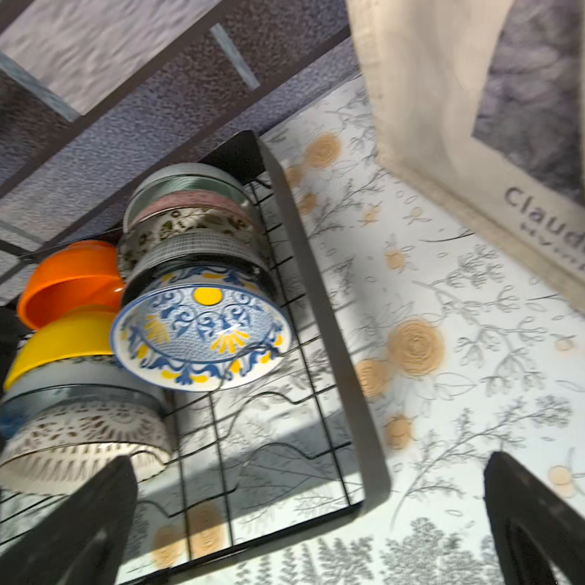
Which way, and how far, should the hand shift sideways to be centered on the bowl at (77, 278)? Maybe 7.7 in to the left.
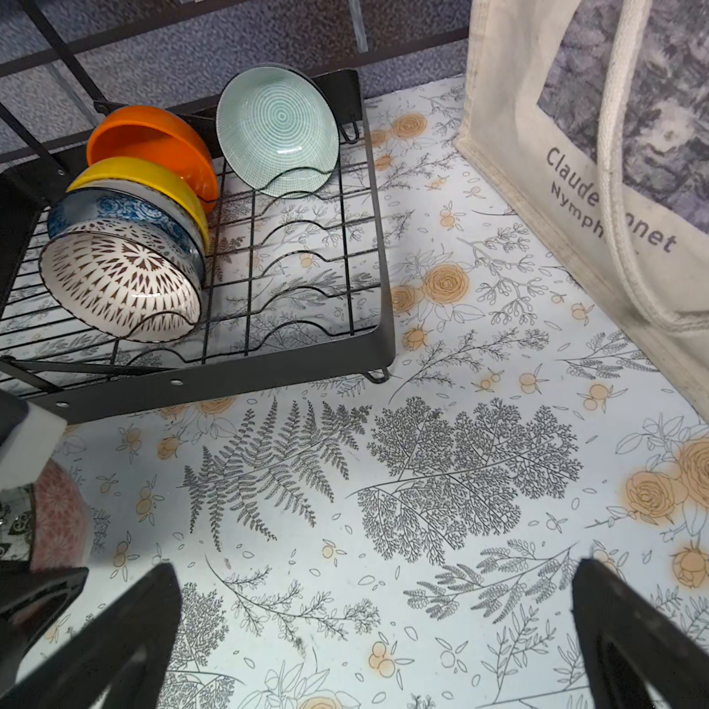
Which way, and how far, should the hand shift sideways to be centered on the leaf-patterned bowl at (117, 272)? Maybe 9.0 in to the left.
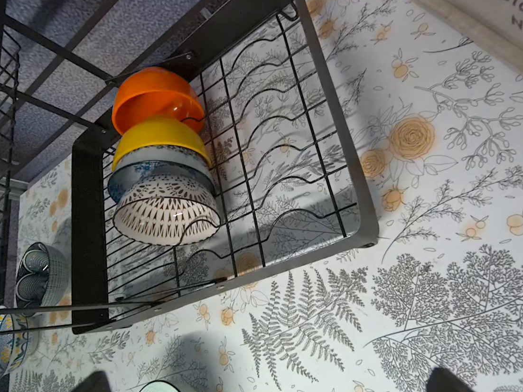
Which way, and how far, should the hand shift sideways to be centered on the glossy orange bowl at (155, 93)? Maybe 5.3 in to the left.
